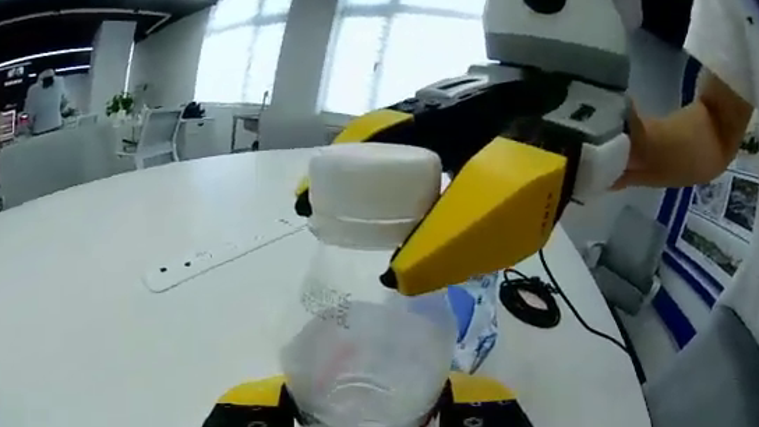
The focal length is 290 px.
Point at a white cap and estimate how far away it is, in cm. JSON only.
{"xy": [373, 189], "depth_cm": 6.2}
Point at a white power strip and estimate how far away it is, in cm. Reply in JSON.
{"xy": [173, 272], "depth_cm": 29.4}
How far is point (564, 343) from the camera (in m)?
0.303
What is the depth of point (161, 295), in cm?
25.5
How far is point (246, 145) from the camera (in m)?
2.865
